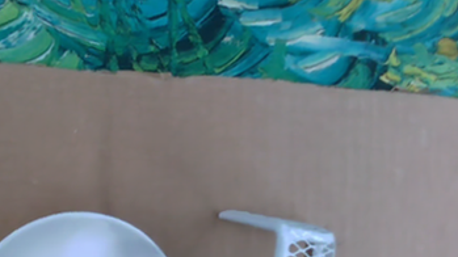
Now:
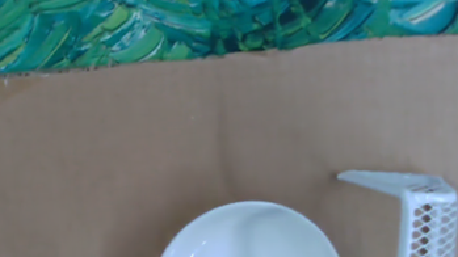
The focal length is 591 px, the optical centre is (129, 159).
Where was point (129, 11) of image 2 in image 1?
[20, 9]
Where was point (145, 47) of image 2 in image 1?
[32, 50]
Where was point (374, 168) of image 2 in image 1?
[258, 212]
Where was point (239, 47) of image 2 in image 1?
[133, 67]
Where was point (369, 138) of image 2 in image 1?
[255, 180]
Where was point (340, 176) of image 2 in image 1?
[221, 214]
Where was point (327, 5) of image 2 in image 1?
[225, 40]
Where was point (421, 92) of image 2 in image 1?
[310, 140]
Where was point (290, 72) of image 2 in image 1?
[182, 100]
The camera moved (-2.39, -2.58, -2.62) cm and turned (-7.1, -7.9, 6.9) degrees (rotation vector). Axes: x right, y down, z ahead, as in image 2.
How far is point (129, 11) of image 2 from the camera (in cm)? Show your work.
Match in image 1: (20, 9)
Lens distortion: small
With the camera's turn undone = (20, 9) rotated by (7.1, 7.9, -6.9) degrees = (78, -58)
Disparity in y = -58 - 11 = -69 px
Pixels from centre = -58 - 159 = -217 px
Depth = (focal length * move down - pixels from centre * move ahead) / disparity = (591 * (-2.58) - (-217) * (-2.62)) / (-69) = (-1524.78 - 568.54) / (-69) = -2093.32 / (-69) = 30.3 cm
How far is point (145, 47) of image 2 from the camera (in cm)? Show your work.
Match in image 1: (32, 50)
Lens distortion: small
With the camera's turn undone = (32, 50) rotated by (7.1, 7.9, -6.9) degrees = (96, -18)
Disparity in y = -18 - 47 = -65 px
Pixels from centre = -18 - 159 = -177 px
Depth = (focal length * move down - pixels from centre * move ahead) / disparity = (591 * (-2.58) - (-177) * (-2.62)) / (-65) = (-1524.78 - 463.74) / (-65) = -1988.52 / (-65) = 30.6 cm
